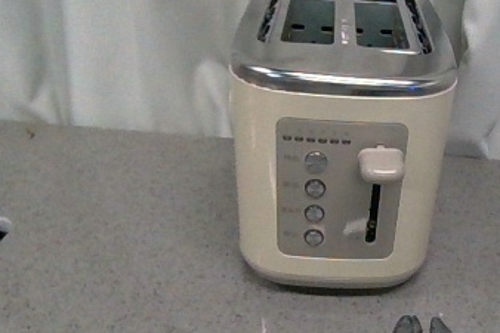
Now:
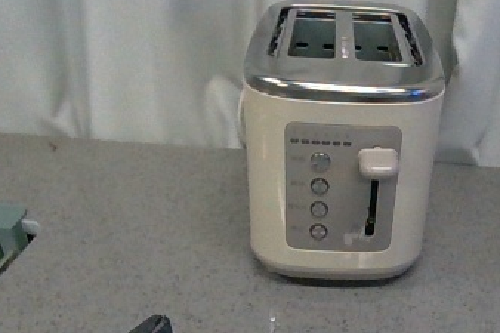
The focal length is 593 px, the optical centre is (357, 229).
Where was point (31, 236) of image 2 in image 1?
[3, 233]
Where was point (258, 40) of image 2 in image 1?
[247, 23]
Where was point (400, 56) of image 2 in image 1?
[406, 43]
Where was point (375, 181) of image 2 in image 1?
[377, 185]
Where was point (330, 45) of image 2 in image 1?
[329, 27]
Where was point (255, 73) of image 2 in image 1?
[243, 61]
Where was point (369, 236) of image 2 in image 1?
[369, 242]
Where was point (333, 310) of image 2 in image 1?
[329, 322]
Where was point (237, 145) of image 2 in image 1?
[229, 134]
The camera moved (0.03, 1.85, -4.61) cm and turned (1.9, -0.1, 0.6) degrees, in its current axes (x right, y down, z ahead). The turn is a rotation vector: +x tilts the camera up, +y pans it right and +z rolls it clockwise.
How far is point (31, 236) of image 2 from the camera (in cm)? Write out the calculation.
In image 1: (3, 233)
Lens distortion: small
With the camera's turn undone = (3, 233) rotated by (-1.9, 0.1, -0.6) degrees = (4, 256)
Disparity in x = 4 - 31 = -27 px
Pixels from centre = 4 - 357 = -353 px
Depth = (focal length * move right - pixels from centre * move ahead) / disparity = (593 * 0.03 - (-353) * (-4.61)) / (-27) = (17.79 - 1627.33) / (-27) = -1609.54 / (-27) = 59.6 cm
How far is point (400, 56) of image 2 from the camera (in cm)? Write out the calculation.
In image 1: (406, 43)
Lens distortion: small
With the camera's turn undone = (406, 43) rotated by (-1.9, 0.1, -0.6) degrees = (405, 64)
Disparity in y = 64 - 56 = 8 px, too small to triangulate
Estimated depth ≈ 48.0 cm
